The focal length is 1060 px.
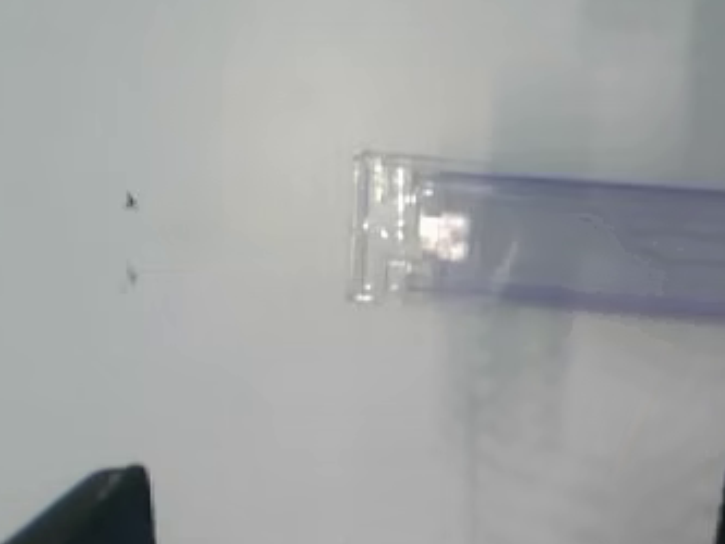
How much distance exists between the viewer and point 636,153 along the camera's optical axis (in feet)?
0.89

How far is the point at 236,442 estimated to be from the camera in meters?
0.31

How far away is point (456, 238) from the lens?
284 mm

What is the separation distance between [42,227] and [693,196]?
6.99 inches

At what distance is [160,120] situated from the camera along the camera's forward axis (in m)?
0.29

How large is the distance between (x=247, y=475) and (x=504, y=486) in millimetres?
74

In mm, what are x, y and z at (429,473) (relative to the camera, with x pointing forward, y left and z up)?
(300, -19, -57)

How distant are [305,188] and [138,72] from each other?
0.05 m

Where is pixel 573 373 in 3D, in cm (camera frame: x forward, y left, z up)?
(28.7, -5.7, -2.8)

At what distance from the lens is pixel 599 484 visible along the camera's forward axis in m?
0.29

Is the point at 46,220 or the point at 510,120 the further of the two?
the point at 46,220

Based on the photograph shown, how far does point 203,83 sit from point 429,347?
9.4 centimetres

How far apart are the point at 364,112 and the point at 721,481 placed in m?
0.14

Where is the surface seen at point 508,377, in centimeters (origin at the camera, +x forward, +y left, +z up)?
(29.0, -4.0, -2.9)

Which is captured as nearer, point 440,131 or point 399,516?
point 440,131

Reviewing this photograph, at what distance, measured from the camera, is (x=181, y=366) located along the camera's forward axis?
0.31m

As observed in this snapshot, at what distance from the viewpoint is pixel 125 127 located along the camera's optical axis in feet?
0.96

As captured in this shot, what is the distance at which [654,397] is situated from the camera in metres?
0.28

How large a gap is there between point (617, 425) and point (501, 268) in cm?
5.4

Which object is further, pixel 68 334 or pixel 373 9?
pixel 68 334

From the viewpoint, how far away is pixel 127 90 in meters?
0.29
